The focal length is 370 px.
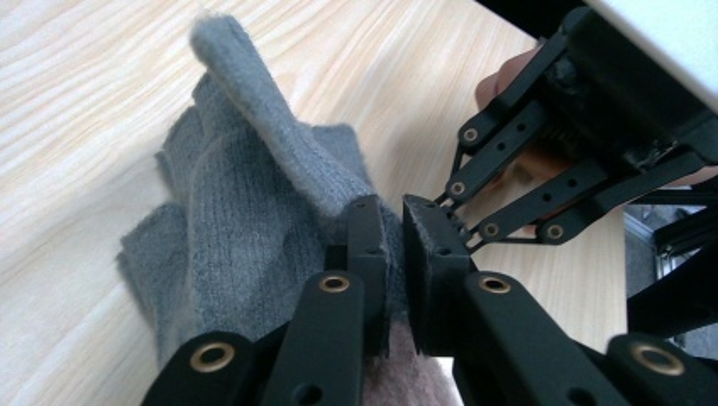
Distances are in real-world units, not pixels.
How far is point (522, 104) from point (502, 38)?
218mm

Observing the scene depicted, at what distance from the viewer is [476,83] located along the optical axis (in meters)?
0.277

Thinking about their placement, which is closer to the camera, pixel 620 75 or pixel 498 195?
pixel 620 75

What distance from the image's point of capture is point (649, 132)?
0.405 ft

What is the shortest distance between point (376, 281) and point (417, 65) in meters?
0.225

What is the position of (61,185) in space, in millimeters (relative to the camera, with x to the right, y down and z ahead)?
(-117, -7, 144)

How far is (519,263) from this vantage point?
203mm

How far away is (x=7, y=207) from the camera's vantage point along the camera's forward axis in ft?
0.438

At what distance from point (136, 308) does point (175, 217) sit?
37mm

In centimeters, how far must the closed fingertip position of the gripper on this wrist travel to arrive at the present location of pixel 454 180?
5.1

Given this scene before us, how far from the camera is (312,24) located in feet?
0.806

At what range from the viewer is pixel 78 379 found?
0.117 metres

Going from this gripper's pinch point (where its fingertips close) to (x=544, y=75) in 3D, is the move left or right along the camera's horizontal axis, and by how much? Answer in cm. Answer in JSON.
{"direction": "right", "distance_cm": 6.1}

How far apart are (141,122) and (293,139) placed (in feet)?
0.359

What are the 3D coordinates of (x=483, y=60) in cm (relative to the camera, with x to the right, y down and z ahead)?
(10.0, -11.6, 29.6)

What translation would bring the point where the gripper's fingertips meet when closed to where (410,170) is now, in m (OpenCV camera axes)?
(0.020, -0.026, 0.097)

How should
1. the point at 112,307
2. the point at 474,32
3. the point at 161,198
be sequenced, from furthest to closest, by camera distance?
the point at 474,32
the point at 161,198
the point at 112,307

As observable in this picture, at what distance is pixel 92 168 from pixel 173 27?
0.099 m

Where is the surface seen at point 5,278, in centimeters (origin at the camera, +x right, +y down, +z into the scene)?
(-11.9, 2.5, 12.3)

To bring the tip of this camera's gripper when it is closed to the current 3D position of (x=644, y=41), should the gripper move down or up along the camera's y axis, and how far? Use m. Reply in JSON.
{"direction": "up", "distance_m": 0.051}

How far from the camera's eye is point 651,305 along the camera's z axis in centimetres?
40.4

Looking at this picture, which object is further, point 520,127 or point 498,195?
point 498,195

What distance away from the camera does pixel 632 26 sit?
0.325ft

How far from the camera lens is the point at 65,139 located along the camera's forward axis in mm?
152

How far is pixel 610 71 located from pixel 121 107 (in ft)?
0.652

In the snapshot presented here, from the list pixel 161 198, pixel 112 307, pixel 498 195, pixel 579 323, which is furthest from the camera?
pixel 498 195

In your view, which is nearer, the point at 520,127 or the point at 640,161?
the point at 640,161
